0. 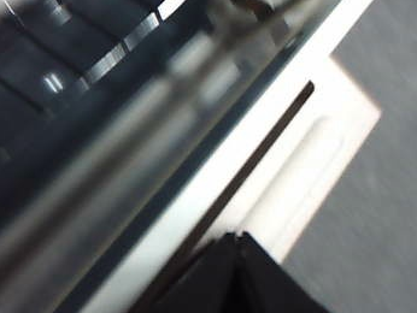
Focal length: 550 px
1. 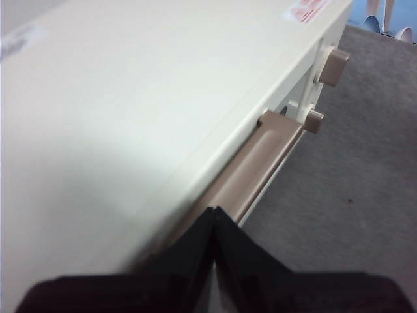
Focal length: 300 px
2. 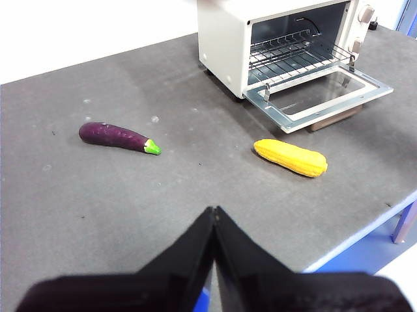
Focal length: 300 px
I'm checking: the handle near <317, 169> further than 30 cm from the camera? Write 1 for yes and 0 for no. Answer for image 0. 0
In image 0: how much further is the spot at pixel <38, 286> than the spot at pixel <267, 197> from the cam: The gap is 5.8 cm.
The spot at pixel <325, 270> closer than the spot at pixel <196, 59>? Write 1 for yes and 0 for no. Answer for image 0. 0
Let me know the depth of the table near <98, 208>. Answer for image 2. I'd estimate 49.0 cm.
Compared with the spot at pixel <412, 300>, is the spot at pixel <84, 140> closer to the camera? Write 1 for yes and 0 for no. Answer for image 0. 1
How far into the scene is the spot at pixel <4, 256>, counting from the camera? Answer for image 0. I'd estimate 21.9 cm.
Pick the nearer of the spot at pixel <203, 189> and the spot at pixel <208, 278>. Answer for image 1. The nearer one is the spot at pixel <208, 278>.
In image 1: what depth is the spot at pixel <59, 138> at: Roughly 17.2 cm from the viewpoint.
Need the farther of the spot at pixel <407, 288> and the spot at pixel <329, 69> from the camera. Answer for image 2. The spot at pixel <329, 69>, I'd say.
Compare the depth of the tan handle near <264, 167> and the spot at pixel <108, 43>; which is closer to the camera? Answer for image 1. The tan handle near <264, 167> is in front.
